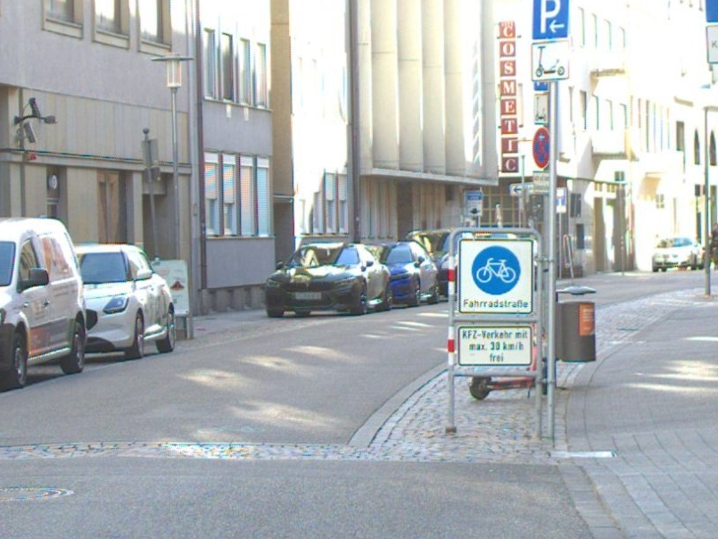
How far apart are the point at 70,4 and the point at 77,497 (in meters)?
31.3

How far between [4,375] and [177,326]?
7566 mm

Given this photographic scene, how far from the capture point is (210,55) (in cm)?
5817

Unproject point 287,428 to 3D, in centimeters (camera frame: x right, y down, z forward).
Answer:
(-57, 127, 2450)

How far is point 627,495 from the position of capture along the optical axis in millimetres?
18528

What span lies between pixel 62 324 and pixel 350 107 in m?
39.2

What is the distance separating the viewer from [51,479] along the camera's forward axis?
19.3 meters

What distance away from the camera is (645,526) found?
54.5 ft

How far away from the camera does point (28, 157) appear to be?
154 ft

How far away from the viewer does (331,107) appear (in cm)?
6956

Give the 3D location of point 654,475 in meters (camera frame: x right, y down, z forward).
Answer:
(1.91, 1.32, 19.87)

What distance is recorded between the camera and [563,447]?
2336 cm

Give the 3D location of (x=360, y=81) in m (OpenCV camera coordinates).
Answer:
(0.05, -4.44, 72.88)

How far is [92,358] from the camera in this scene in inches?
1378

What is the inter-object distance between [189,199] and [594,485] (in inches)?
1501

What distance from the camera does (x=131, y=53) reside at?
5257 cm
